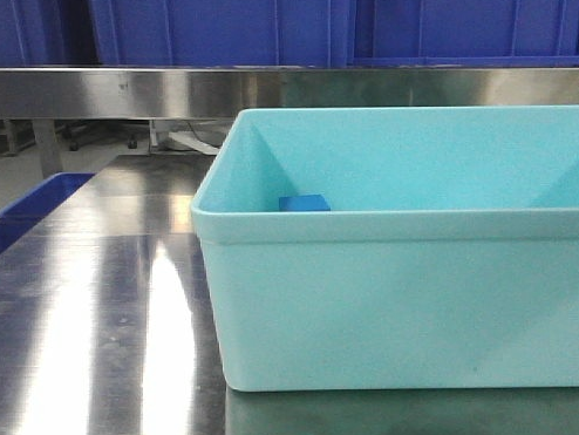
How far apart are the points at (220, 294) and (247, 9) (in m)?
0.568
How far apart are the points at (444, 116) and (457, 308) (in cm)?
23.9
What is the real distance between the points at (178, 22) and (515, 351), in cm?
63.0
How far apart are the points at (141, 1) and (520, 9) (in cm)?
52.8
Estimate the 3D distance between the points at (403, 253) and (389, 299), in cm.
2.5
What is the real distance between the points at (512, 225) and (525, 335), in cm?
6.2
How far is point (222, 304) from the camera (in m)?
0.269
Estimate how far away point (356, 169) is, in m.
0.480
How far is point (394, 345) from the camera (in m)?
0.280
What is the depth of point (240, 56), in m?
0.750
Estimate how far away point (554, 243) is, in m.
0.259
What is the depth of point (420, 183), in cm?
48.2
